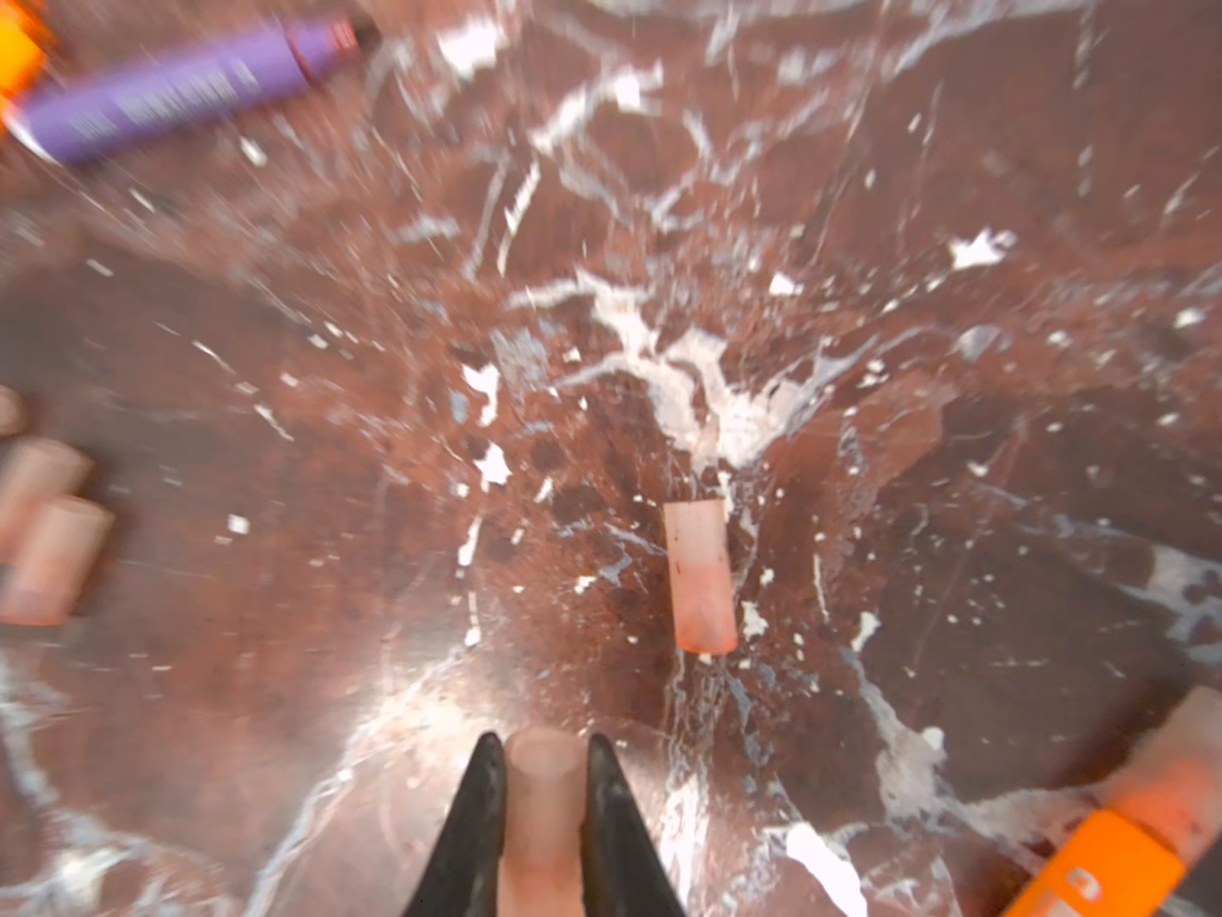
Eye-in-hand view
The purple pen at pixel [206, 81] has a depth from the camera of sixteen centimetres.
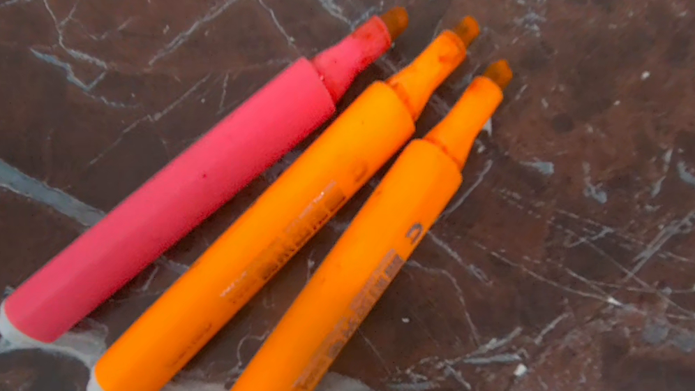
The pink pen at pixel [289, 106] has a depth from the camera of eleven centimetres.
